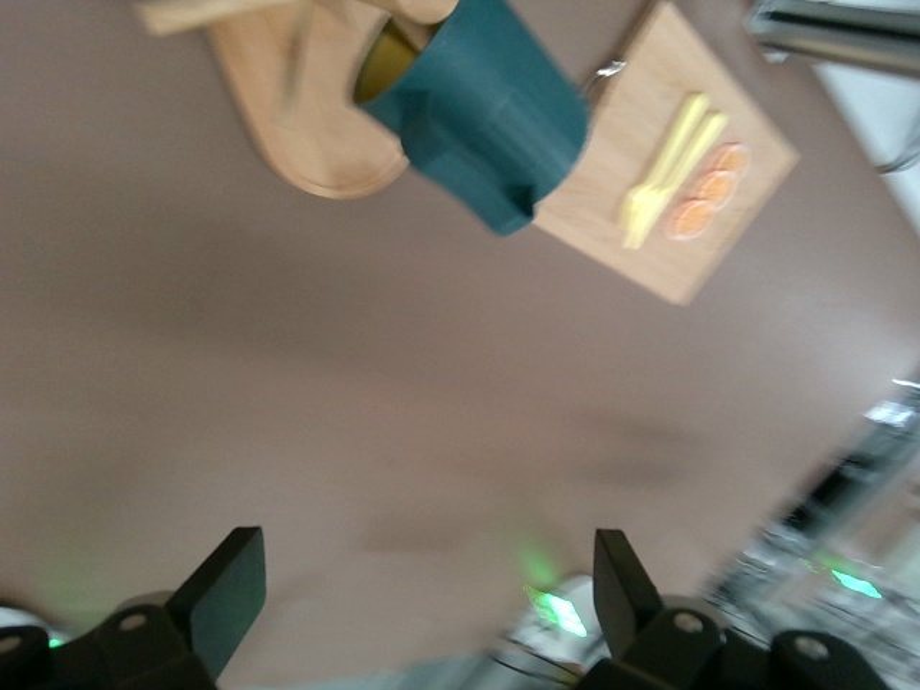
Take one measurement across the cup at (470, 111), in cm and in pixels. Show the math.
Real span ≈ 8.0 cm
Endpoints: (410, 164), (542, 49)
Apparent span = √((542 - 410)² + (164 - 49)²) = 175 px
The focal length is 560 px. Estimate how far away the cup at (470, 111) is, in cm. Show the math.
Depth = focal length × real span / apparent span = 560 × 8.0 / 175 = 25.6 cm
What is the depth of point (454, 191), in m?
0.273
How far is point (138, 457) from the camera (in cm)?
56.2
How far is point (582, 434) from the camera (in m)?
0.904
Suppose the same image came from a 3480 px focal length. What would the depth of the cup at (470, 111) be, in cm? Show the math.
Depth = focal length × real span / apparent span = 3480 × 8.0 / 175 = 159.1 cm
